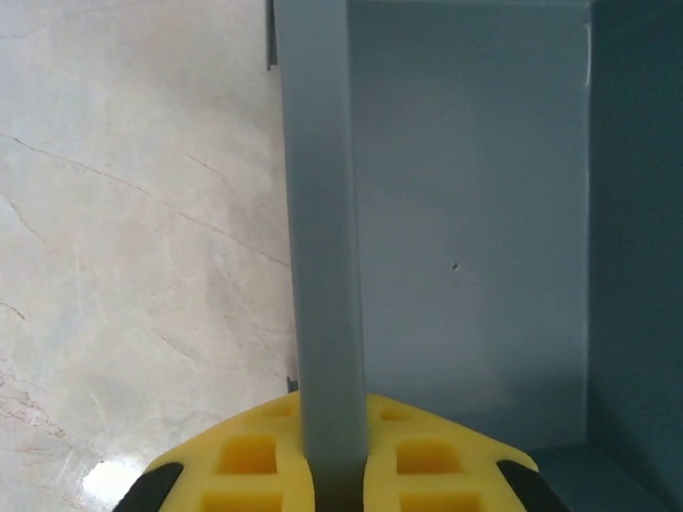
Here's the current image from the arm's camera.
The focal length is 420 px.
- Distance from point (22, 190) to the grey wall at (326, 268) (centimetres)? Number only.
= 15.4
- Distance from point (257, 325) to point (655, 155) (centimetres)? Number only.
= 16.9
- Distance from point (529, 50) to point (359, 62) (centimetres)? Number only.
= 7.5
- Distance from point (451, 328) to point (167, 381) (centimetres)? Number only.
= 12.1
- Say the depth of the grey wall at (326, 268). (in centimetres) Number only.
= 6.0
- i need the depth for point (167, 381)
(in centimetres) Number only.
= 17.2
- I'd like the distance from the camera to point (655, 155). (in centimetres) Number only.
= 15.6
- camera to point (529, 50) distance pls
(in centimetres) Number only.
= 17.6
